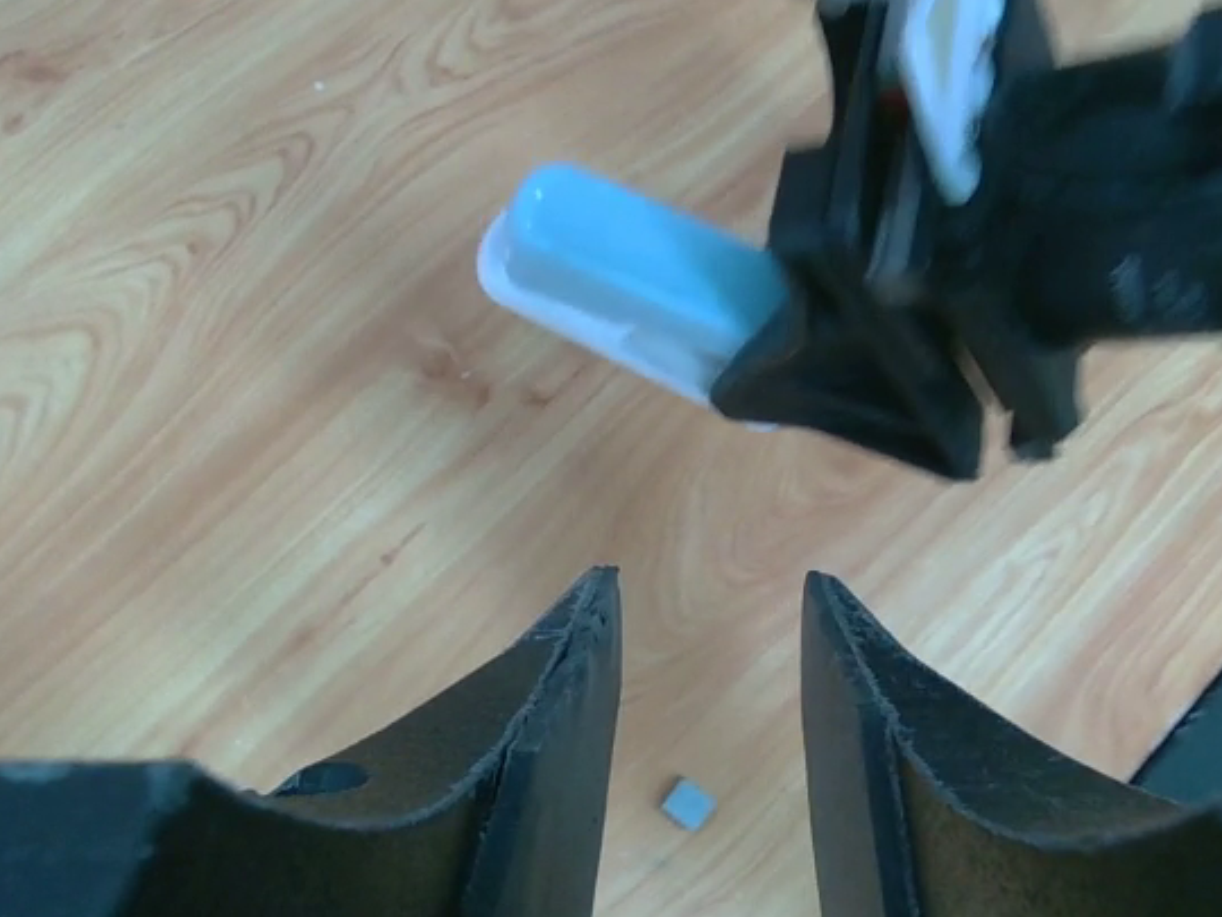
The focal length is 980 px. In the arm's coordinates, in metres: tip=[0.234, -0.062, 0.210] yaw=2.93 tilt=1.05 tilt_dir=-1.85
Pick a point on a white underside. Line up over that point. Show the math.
White underside: pixel (612, 290)
Spot straight below the gripper: (639, 612)
Offset right in the picture ~ -0.014 m
Offset up in the picture ~ 0.079 m
Picture right, in the arm's axes = (cos(yaw), sin(yaw)) = (cos(2.93), sin(2.93)) = (-0.978, 0.210)
Picture up, in the arm's axes = (-sin(yaw), cos(yaw)) = (-0.210, -0.978)
Move = offset right * picture right + offset up * picture up = -0.014 * (-0.978, 0.210) + 0.079 * (-0.210, -0.978) = (-0.003, -0.080) m
Goal = tip + move = (0.234, -0.062) + (-0.003, -0.080) = (0.231, -0.142) m
Length of the move = sqrt((-0.003)**2 + (-0.080)**2) = 0.080 m
Lined up to begin with (within 0.02 m)? 0.080 >= 0.02, so no
